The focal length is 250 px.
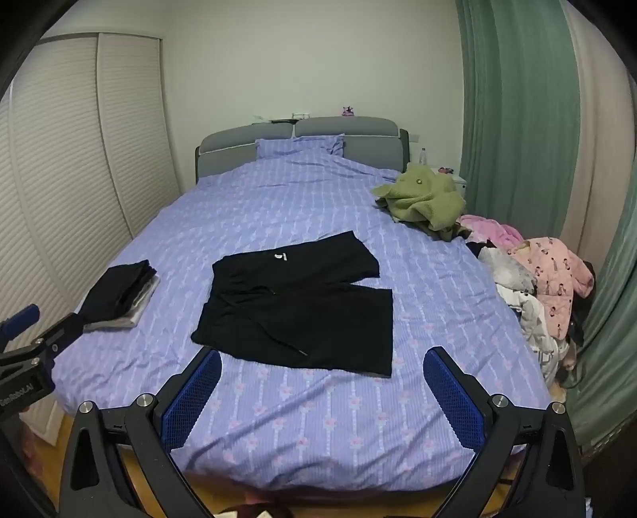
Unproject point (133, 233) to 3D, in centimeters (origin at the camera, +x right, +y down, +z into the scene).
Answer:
(-165.5, -36.3, 165.8)

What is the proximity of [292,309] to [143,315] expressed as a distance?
0.509m

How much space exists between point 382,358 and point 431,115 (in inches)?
89.25

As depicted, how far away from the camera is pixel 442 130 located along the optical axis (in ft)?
6.075

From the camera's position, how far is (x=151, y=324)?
61.0 centimetres

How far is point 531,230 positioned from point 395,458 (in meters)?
1.557

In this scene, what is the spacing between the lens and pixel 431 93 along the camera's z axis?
163.2cm

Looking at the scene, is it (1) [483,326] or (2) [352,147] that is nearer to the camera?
(1) [483,326]

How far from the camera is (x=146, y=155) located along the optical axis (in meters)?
1.675

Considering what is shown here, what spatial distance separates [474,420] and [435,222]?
90.8 centimetres

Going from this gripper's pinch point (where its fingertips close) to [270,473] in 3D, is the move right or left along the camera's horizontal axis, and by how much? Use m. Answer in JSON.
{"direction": "left", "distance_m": 0.104}

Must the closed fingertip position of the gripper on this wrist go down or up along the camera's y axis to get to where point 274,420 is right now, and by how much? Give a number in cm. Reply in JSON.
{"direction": "down", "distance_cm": 25.6}

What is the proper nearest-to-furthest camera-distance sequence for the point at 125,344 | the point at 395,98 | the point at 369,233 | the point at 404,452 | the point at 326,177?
the point at 404,452 < the point at 125,344 < the point at 369,233 < the point at 326,177 < the point at 395,98

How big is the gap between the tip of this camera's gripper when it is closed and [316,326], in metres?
0.475

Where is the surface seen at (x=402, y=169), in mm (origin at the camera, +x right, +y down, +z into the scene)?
(657, -877, 1826)

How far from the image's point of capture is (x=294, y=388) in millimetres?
482

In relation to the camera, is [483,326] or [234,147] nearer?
[483,326]

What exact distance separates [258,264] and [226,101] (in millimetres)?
2047

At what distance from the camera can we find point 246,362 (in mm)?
526

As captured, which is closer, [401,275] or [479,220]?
[401,275]

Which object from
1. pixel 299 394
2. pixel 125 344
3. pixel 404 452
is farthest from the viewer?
pixel 125 344

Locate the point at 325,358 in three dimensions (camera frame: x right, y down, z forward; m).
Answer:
(0.004, 0.187, 0.532)

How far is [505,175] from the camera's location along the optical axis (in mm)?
1304

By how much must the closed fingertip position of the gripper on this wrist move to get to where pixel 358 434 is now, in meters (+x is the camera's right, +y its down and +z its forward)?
(0.068, 0.270, 0.270)

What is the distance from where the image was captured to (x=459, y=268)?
0.750m

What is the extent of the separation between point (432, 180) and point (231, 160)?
162.3 centimetres

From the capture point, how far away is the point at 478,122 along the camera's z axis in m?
1.387
